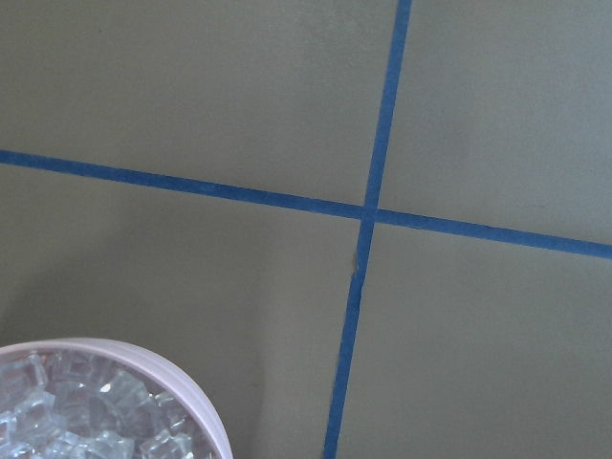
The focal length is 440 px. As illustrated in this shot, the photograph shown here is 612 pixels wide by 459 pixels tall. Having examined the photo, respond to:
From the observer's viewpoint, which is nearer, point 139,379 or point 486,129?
point 139,379

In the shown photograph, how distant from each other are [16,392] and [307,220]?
21.7 cm

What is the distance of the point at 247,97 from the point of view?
0.327m

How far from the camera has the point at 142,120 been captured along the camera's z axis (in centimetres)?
32.9

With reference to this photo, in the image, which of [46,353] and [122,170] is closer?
[46,353]

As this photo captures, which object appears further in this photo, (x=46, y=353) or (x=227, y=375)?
(x=227, y=375)

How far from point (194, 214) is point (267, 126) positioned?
85 millimetres

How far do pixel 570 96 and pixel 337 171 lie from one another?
0.590ft

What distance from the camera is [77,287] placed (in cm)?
33.1

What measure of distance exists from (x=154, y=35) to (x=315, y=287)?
22.1 cm

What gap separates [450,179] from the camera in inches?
12.84

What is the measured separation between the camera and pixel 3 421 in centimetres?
26.8

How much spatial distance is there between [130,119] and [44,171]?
0.249 feet

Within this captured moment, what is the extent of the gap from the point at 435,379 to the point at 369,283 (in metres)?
0.087

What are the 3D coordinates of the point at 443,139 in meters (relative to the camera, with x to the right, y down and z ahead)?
(0.100, -0.065, 0.325)

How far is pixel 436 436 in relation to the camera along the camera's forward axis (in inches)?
13.01

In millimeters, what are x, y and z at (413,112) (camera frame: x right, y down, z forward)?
(78, -85, 325)

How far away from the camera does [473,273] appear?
32.8 centimetres

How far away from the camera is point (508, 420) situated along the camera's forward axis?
330mm

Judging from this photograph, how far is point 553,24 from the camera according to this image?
323 mm

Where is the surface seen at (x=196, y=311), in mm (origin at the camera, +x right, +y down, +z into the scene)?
(-83, 62, 330)
